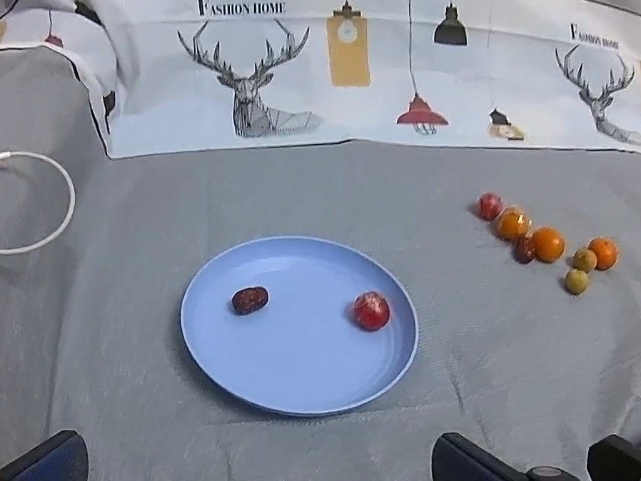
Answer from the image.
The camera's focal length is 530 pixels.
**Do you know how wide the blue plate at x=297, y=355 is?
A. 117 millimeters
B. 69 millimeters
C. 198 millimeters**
C. 198 millimeters

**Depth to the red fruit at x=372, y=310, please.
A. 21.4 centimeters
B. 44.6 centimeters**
B. 44.6 centimeters

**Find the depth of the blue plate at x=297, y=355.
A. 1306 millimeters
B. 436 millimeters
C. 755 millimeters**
B. 436 millimeters

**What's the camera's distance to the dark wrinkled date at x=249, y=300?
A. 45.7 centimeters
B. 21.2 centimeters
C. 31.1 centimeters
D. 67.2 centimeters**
A. 45.7 centimeters

